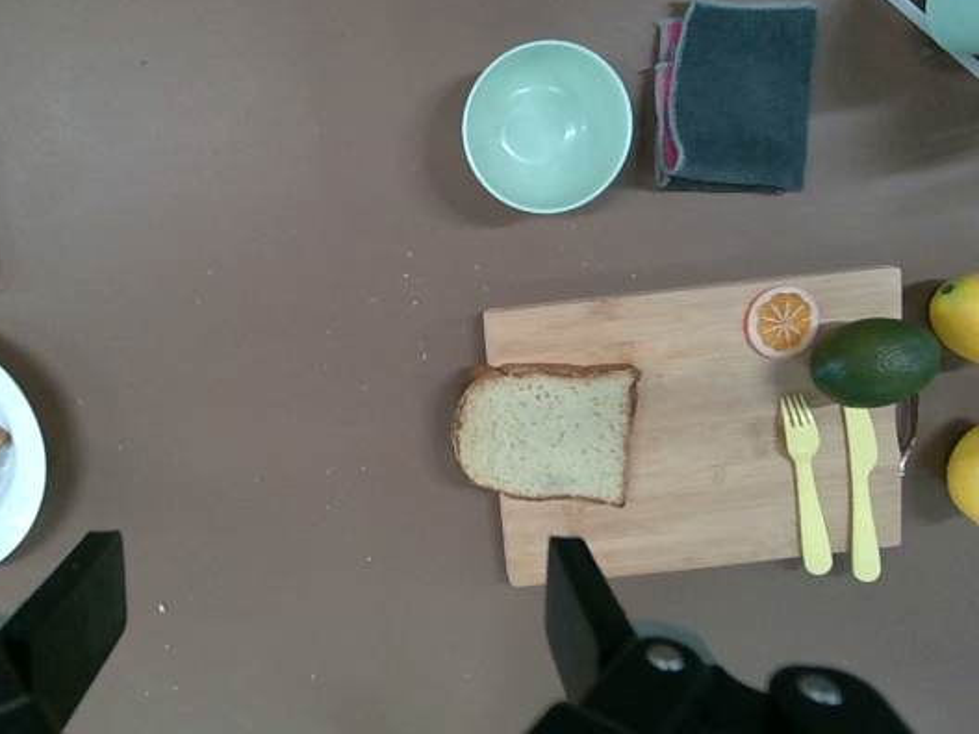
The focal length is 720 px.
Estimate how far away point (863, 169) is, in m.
0.560
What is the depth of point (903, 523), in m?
0.604
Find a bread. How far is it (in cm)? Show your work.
Pixel: (540, 432)
Opposite edges: (455, 423), (629, 435)
Span in the image = sqrt((629 - 455)^2 + (435 - 423)^2) = 174 px
True span ≈ 13.8 cm
Depth = focal length * true span / span in the image = 720 * 13.8 / 174 = 57.1 cm
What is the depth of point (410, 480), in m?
0.609
